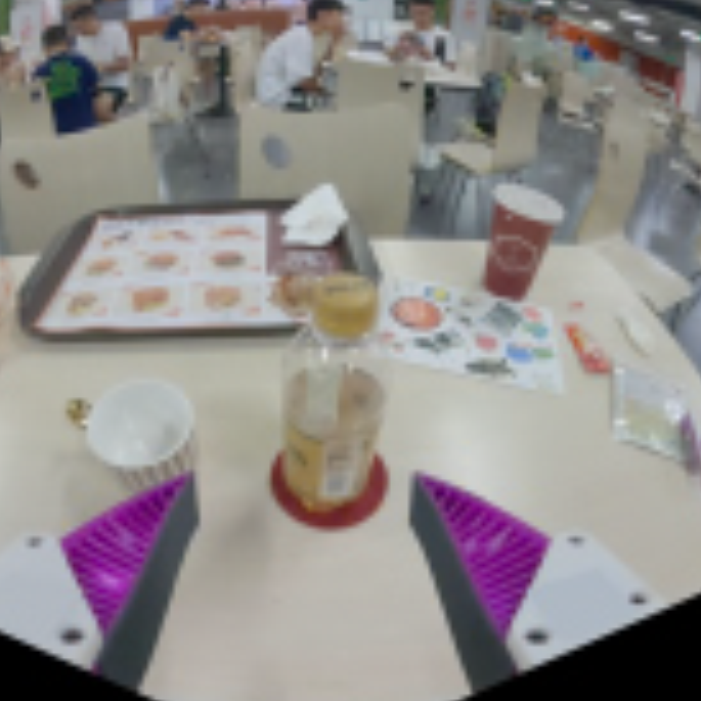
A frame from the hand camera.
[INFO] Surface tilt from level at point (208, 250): 1 degree
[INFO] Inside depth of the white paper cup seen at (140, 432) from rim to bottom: 2.0 in
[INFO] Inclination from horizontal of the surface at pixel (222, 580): 0 degrees
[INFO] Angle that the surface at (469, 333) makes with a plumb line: 89 degrees
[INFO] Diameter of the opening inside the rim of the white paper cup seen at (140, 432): 3.0 in
